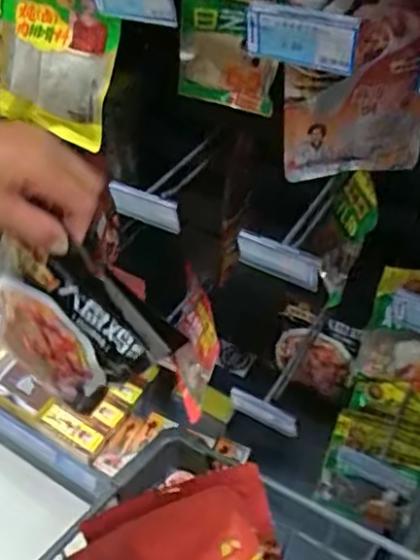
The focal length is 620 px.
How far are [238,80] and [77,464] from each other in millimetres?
738

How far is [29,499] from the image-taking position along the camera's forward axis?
132.6 centimetres

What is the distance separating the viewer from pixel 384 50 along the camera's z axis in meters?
0.608

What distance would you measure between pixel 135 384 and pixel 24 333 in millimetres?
686

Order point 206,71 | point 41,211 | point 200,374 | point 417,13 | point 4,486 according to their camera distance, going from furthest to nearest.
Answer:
point 4,486 → point 200,374 → point 206,71 → point 417,13 → point 41,211

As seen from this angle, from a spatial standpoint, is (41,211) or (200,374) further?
(200,374)

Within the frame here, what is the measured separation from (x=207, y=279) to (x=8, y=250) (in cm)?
46.8

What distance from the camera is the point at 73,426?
1126mm

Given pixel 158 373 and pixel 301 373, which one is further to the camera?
pixel 158 373

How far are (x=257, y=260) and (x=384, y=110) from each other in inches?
7.78

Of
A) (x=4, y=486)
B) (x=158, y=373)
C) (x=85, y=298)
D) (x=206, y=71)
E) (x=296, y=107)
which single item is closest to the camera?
(x=85, y=298)

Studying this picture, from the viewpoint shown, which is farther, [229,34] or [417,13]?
[229,34]

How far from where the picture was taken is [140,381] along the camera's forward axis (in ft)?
3.971

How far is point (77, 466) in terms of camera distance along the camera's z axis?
112.7 centimetres

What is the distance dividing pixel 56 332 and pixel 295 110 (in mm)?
341

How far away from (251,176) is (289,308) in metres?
0.245

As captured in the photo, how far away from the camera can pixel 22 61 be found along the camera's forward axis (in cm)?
72.1

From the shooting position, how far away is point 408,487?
73.4 centimetres

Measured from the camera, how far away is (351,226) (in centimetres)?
81.8

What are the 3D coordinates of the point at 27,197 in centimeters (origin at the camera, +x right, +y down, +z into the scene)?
(-12.4, -5.6, 40.9)

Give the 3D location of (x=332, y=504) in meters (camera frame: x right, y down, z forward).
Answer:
(0.156, 0.289, 0.875)

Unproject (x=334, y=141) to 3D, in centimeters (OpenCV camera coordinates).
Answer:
(13.6, -15.4, 69.7)

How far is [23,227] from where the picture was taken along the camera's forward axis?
1.376 feet
